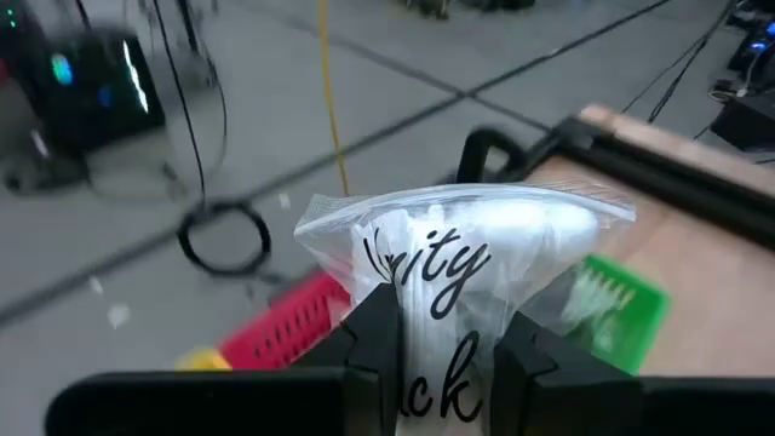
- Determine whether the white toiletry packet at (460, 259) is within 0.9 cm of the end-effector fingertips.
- No.
